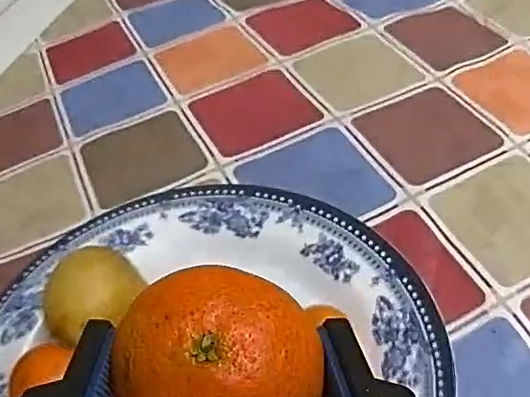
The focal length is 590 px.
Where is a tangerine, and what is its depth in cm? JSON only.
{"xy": [215, 353], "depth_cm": 9.5}
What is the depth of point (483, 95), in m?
0.34
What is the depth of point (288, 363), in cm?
9.6
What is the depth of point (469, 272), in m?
0.25
